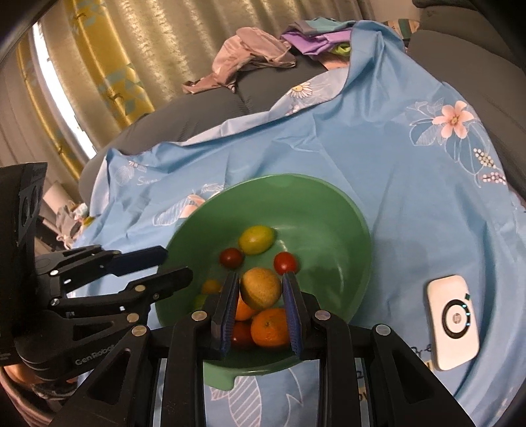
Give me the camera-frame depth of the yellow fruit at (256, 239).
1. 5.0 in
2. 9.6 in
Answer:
2
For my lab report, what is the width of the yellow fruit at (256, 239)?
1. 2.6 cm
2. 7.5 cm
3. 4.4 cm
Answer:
3
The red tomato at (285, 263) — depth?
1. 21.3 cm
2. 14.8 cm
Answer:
1
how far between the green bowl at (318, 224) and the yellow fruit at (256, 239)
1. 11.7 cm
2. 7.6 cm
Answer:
2
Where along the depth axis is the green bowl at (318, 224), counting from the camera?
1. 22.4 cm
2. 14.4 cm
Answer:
1
